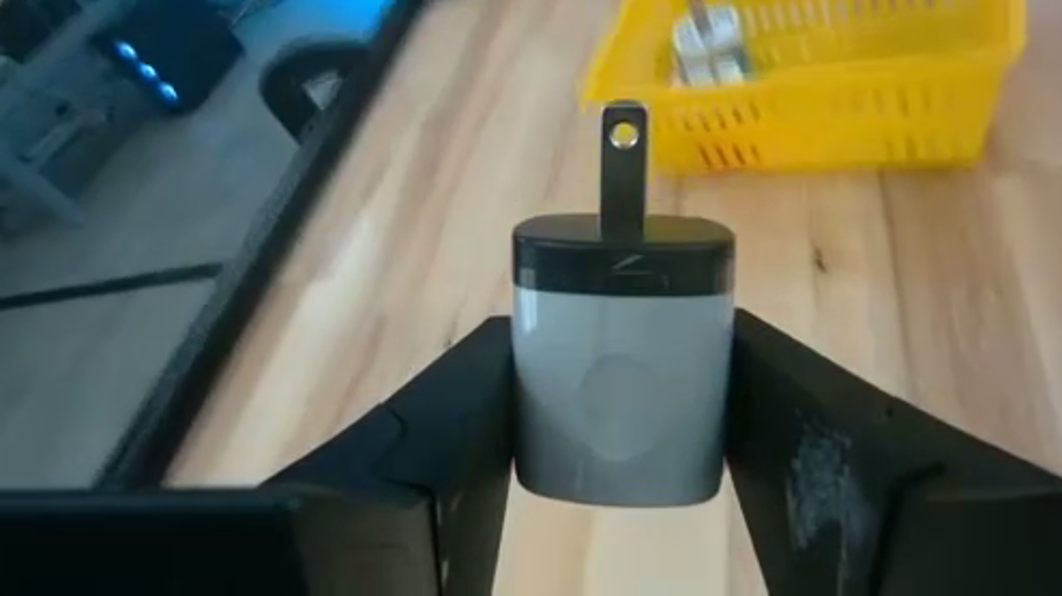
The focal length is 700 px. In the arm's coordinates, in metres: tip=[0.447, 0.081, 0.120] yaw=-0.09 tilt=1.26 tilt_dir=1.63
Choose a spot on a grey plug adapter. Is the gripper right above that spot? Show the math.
Grey plug adapter: at (621, 386)
Where the gripper would land: (619, 338)
Error right in the image ≈ 0.006 m
Error up in the image ≈ -0.022 m
Image right, in the arm's axes = (cos(yaw), sin(yaw)) = (cos(-0.09), sin(-0.09)) = (0.996, -0.090)
Image up, in the arm's axes = (-sin(yaw), cos(yaw)) = (0.090, 0.996)
Move = error right · image right + error up · image up = 0.006 · (0.996, -0.090) + (-0.022) · (0.090, 0.996) = (0.004, -0.022) m
New position = tip + move = (0.447, 0.081) + (0.004, -0.022) = (0.451, 0.059) m
Length of the move = √(0.004² + (-0.022)²) = 0.022 m
Lined up (within 0.02 m)? 0.022 ≥ 0.02, so no
